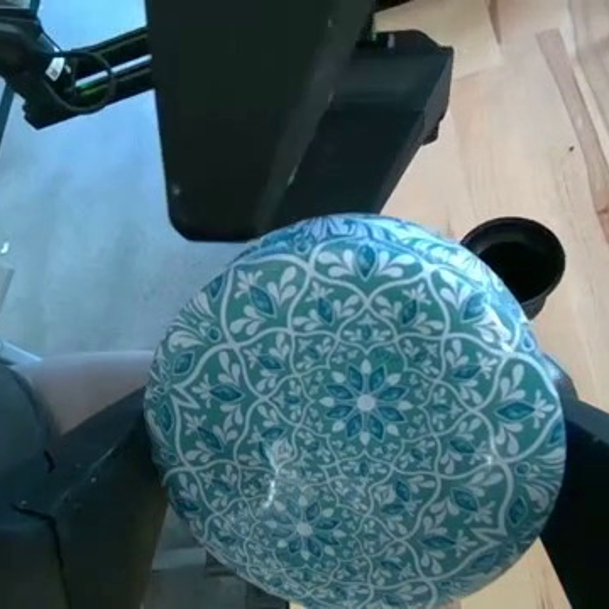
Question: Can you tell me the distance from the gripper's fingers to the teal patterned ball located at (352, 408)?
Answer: 0.030 m.

